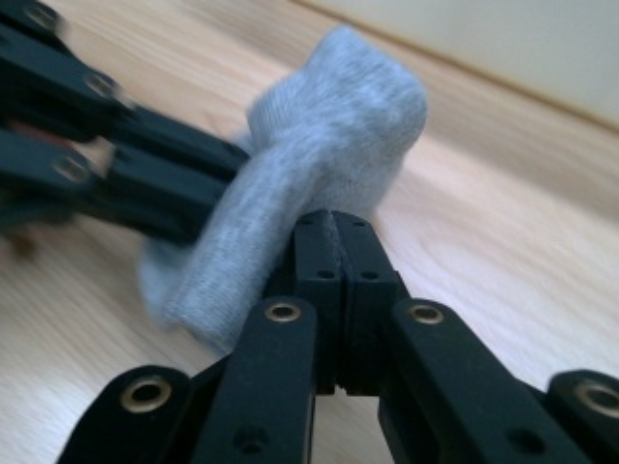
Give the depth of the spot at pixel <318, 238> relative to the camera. 8.6 cm from the camera.
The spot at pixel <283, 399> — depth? Estimated at 5.0 cm.
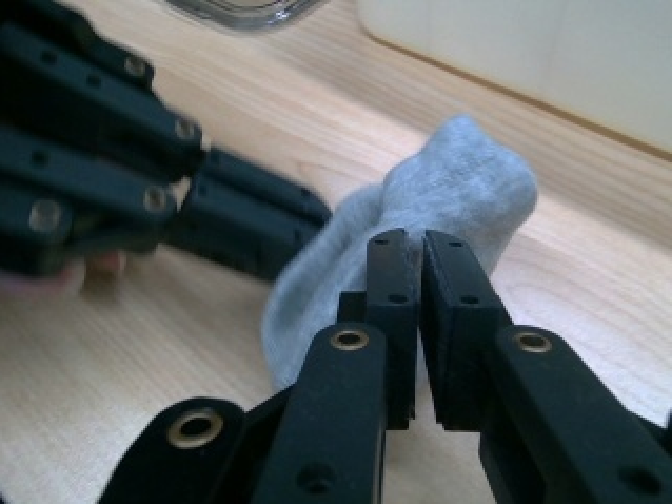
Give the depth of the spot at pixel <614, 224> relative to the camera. 15.3 cm from the camera.
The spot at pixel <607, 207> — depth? Estimated at 15.8 cm.
